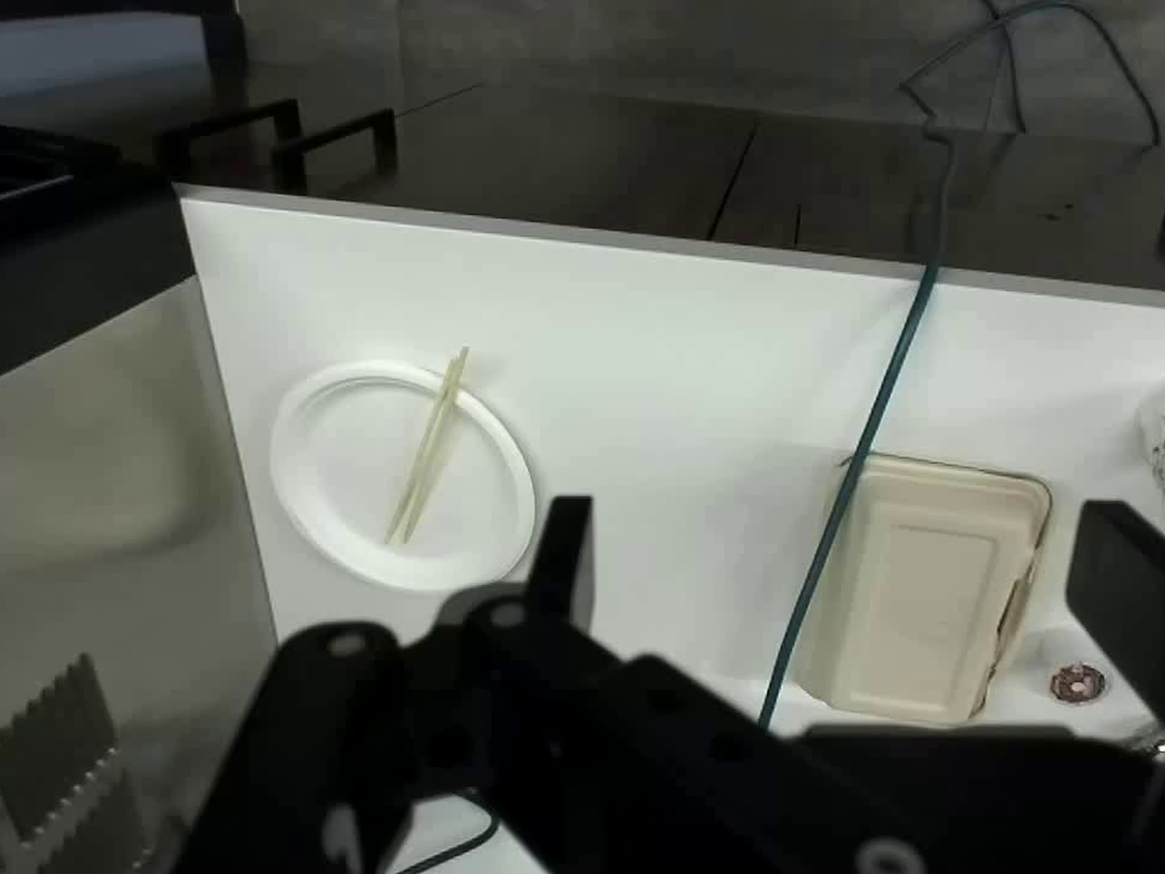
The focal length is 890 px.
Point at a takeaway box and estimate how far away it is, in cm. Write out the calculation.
Position in the image: (924, 583)
Edges: (829, 563), (1021, 618)
Size in the image = sqrt((1021 - 829)^2 + (618 - 563)^2) = 200 px
Actual size ≈ 14.6 cm
Distance = focal length * actual size / size in the image = 890 * 14.6 / 200 = 65.0 cm
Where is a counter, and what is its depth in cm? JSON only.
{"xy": [657, 365], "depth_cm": 65.7}
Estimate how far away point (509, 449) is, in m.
0.701
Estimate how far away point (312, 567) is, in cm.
81.3
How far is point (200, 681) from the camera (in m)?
0.755
